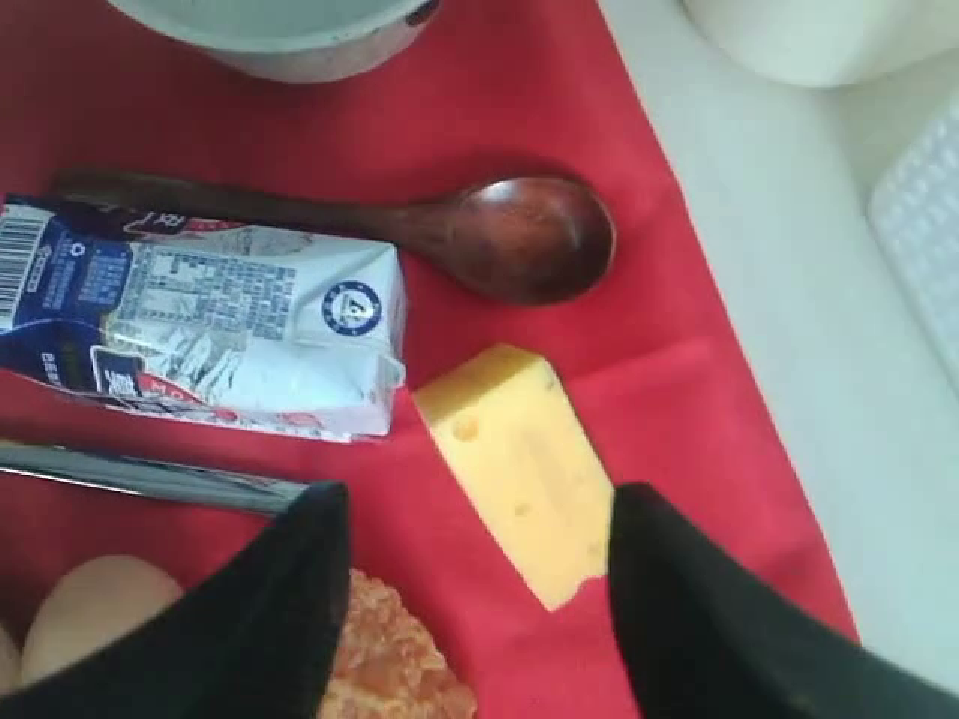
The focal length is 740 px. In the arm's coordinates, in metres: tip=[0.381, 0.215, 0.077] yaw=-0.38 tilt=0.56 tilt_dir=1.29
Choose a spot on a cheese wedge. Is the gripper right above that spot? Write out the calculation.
Cheese wedge: pixel (517, 465)
Going straight down, the gripper lands at: (492, 518)
Gap right in the picture ≈ 0.007 m
Gap up in the picture ≈ 0.013 m
Picture right, in the arm's axes = (cos(yaw), sin(yaw)) = (cos(-0.38), sin(-0.38)) = (0.929, -0.371)
Picture up, in the arm's axes = (-sin(yaw), cos(yaw)) = (0.371, 0.929)
Move = gap right · picture right + gap up · picture up = 0.007 · (0.929, -0.371) + 0.013 · (0.371, 0.929) = (0.011, 0.009) m
Target = tip + move = (0.381, 0.215) + (0.011, 0.009) = (0.392, 0.224) m
Length of the move = √(0.011² + 0.009²) = 0.014 m
Lined up (within 0.02 m)? 0.014 < 0.02, so yes
